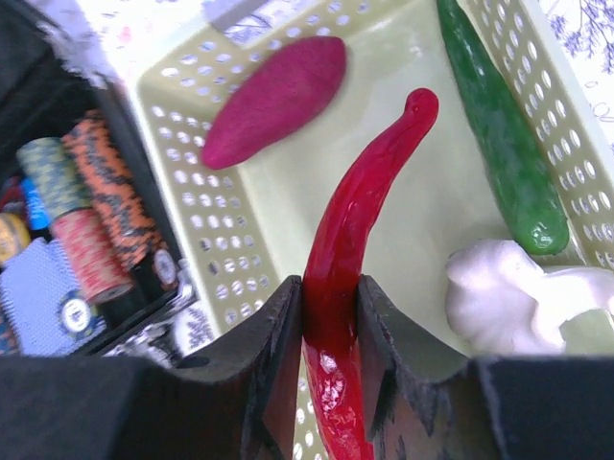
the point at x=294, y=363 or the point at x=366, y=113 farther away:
The point at x=366, y=113.
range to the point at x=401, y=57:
10.7 inches.
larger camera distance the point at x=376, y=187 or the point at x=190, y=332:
The point at x=190, y=332.
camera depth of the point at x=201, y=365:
2.9 inches.
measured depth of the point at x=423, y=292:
10.5 inches.
